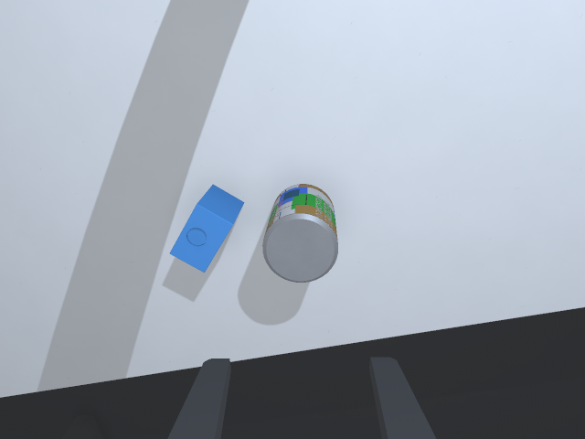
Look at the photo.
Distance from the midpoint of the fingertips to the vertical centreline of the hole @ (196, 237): 158 mm
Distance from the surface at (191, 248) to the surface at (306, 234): 133 mm
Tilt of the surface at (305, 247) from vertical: 90 deg
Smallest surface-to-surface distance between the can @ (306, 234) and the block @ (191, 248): 35 mm
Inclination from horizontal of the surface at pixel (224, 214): 89 deg
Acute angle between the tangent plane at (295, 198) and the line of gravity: 0 deg
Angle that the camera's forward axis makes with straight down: 21 deg
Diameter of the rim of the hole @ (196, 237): 22 mm
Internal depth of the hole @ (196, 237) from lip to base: 3 mm
